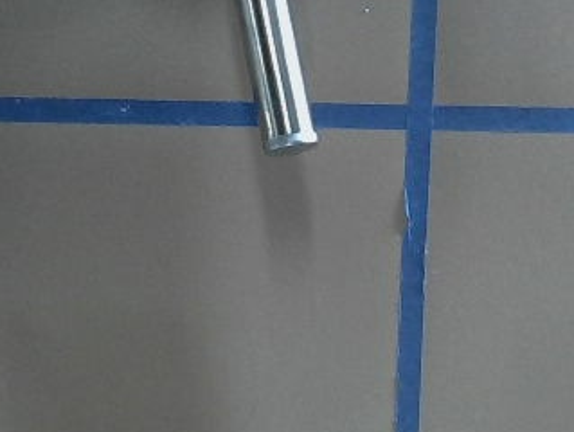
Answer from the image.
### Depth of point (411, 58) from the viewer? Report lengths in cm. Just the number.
33.4

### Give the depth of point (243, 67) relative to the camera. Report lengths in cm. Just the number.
33.5

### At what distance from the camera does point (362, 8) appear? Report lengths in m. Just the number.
0.333

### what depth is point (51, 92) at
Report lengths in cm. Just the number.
33.8

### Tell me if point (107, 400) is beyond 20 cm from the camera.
Yes

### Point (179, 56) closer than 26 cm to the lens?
No

